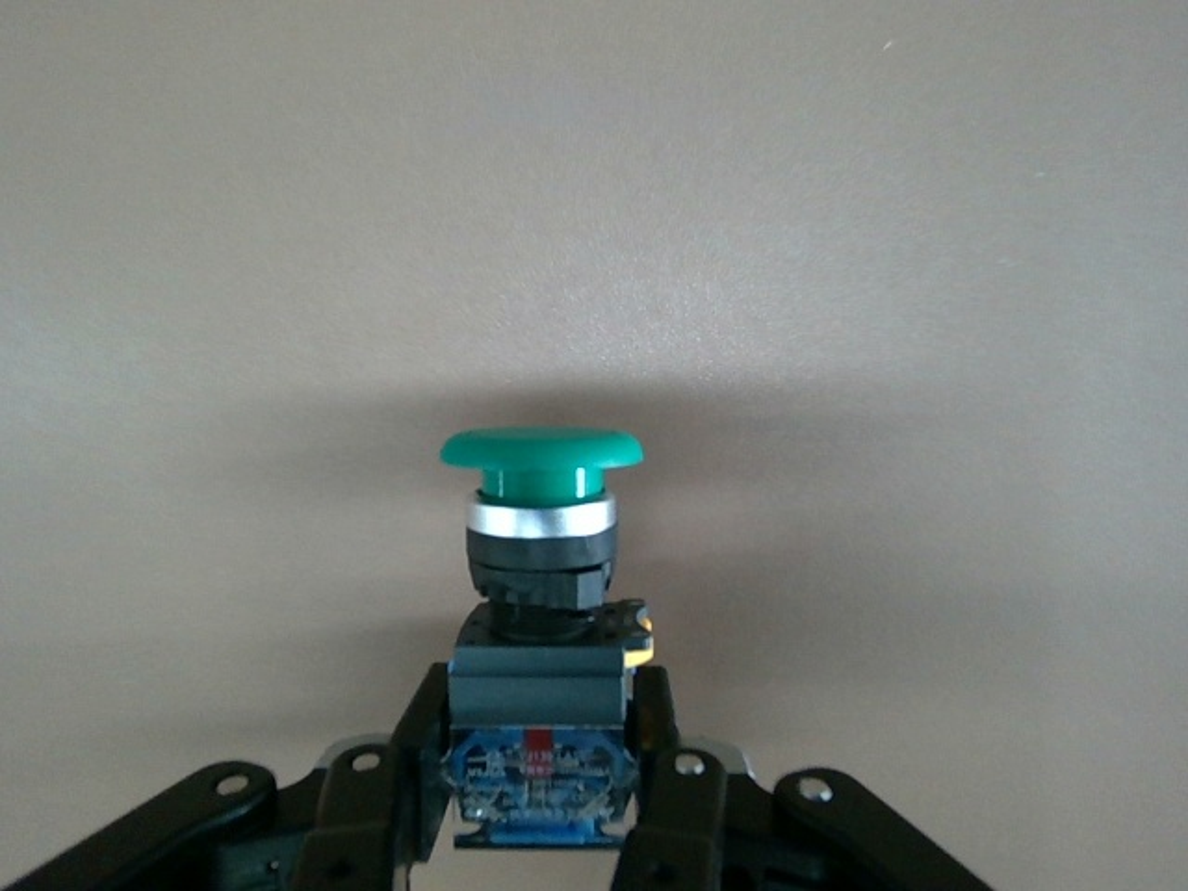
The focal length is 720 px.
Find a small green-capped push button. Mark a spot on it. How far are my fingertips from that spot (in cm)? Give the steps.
Where the fingertips would meet: at (551, 709), depth: about 16.4 cm
Small green-capped push button: at (533, 464), depth: about 13.5 cm
Forward = object depth - fingertip depth = 13.5 - 16.4 = -2.9 cm
Right of the fingertips: about -0.1 cm
Down from the fingertips: about -5.7 cm
Straight-line distance = sqrt(forward^2 + right^2 + down^2) = sqrt((-2.9)^2 + (-0.1)^2 + (-5.7)^2) = 6.4 cm
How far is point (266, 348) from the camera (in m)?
0.205
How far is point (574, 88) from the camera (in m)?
0.194
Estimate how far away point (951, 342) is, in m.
0.196
